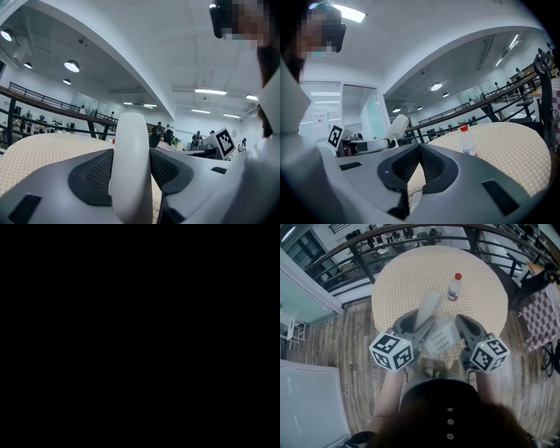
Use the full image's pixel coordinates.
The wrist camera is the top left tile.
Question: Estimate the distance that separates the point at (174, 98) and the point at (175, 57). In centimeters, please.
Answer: Around 319.8 centimeters

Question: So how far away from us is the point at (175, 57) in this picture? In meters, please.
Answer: Around 2.357 meters

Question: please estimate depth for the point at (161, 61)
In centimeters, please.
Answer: Around 264.4 centimeters

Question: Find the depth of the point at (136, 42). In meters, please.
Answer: Around 1.469 meters

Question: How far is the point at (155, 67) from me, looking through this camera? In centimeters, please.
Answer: Around 235.2 centimeters

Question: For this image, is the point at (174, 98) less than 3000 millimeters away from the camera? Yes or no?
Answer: No

